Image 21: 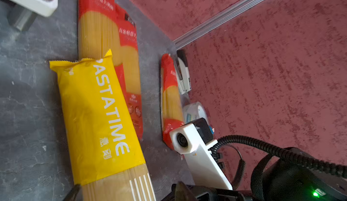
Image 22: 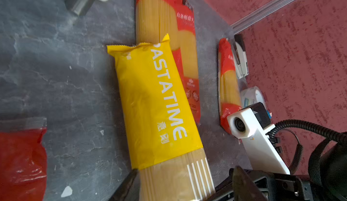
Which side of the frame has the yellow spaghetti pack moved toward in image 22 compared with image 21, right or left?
Right.
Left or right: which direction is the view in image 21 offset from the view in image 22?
Right.
